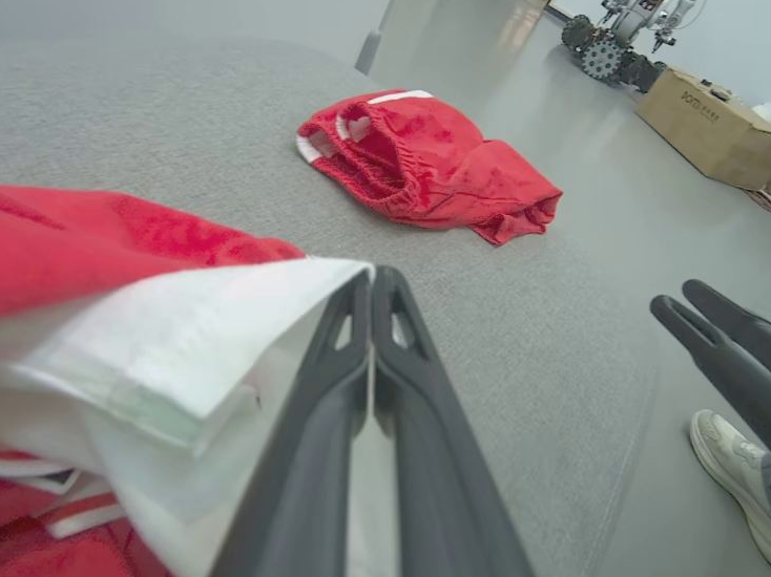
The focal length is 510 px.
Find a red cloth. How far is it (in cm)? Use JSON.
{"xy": [393, 143], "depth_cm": 32.0}
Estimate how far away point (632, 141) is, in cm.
220.8
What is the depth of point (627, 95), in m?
2.819
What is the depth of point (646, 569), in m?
0.635
